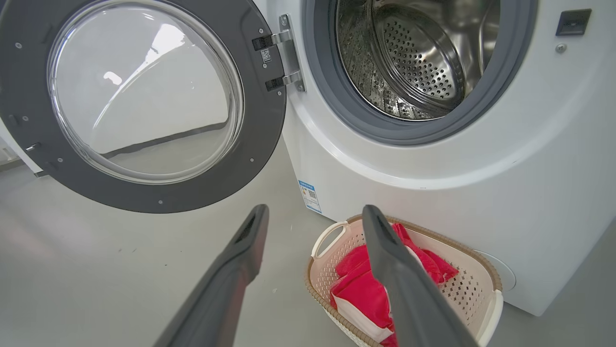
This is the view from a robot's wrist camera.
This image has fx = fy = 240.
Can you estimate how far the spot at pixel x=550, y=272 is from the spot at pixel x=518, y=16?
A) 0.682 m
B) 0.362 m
B
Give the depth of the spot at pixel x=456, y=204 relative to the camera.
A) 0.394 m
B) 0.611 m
A
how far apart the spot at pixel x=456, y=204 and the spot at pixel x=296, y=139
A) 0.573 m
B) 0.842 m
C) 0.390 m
C
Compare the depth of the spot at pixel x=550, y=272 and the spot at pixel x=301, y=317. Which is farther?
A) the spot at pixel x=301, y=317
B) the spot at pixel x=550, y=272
A
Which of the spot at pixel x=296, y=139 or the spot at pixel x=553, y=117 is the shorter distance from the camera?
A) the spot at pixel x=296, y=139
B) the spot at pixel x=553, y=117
B
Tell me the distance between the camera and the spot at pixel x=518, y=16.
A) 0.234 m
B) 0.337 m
A
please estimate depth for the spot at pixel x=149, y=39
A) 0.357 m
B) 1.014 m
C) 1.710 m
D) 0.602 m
A
